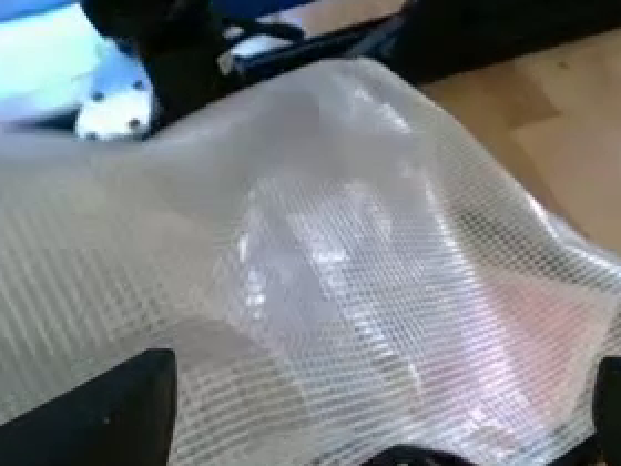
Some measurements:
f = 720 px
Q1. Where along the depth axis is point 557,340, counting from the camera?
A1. Approx. 27.1 cm

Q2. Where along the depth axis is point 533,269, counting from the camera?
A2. Approx. 28.8 cm

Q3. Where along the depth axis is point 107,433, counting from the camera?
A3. Approx. 7.9 cm

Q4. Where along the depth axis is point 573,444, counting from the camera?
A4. Approx. 24.4 cm

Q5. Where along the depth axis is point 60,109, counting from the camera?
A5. Approx. 55.7 cm

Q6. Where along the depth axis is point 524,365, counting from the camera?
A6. Approx. 26.4 cm

